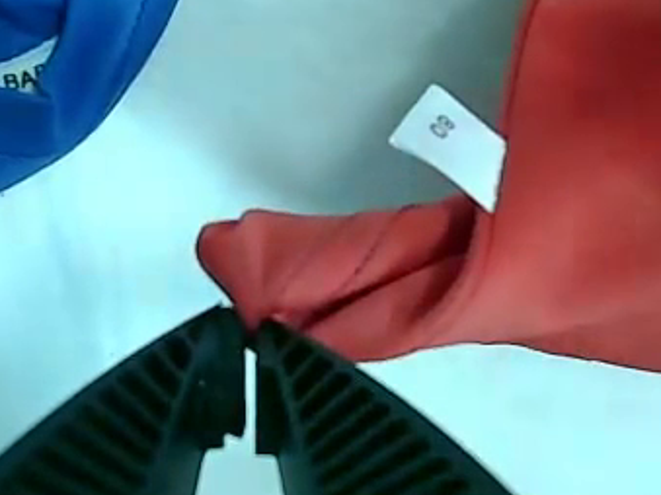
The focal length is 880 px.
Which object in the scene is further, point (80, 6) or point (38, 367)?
point (38, 367)

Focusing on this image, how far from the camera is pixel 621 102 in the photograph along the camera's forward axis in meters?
0.173

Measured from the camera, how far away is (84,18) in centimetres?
16.4

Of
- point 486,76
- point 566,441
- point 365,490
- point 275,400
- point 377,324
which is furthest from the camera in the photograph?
point 566,441

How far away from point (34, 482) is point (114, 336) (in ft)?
0.414

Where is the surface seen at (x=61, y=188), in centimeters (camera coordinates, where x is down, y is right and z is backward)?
(-1.4, -6.2, -20.0)

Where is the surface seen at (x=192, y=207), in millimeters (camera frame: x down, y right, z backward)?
(-9, -32, -204)

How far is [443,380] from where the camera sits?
0.752 feet

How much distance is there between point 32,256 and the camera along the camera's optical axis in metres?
0.208

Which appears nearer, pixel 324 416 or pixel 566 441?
pixel 324 416

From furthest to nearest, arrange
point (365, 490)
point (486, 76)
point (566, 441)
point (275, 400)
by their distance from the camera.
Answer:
1. point (566, 441)
2. point (486, 76)
3. point (275, 400)
4. point (365, 490)

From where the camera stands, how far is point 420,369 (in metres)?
0.227

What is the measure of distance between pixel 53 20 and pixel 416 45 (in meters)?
0.075

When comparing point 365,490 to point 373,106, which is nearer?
point 365,490

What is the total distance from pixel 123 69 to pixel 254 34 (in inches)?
1.19

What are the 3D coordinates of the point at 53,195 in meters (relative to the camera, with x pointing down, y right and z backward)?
(-0.012, -0.064, -0.201)

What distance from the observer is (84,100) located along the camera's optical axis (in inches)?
6.69

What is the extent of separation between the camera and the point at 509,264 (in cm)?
16.4

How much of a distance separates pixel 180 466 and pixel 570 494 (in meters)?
0.168

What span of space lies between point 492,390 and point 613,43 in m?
0.097

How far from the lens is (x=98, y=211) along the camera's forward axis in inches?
8.00

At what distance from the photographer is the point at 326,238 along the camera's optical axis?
0.155 metres
